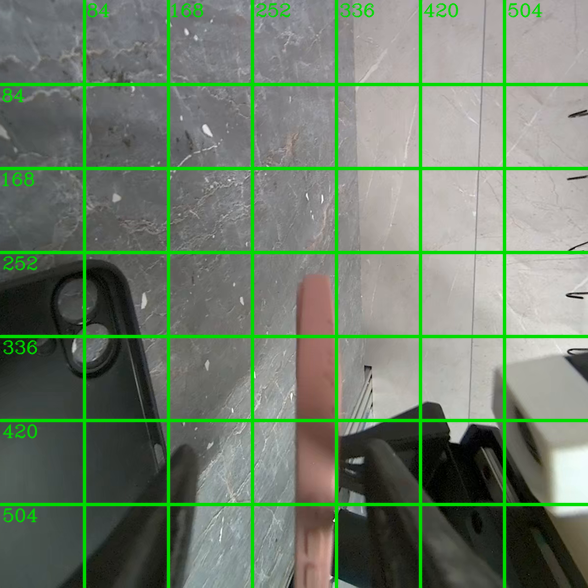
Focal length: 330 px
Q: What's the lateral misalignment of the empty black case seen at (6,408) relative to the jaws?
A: left by 88 mm
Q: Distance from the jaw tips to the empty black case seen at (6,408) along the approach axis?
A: about 14 mm
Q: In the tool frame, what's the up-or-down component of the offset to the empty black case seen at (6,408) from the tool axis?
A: up by 7 mm
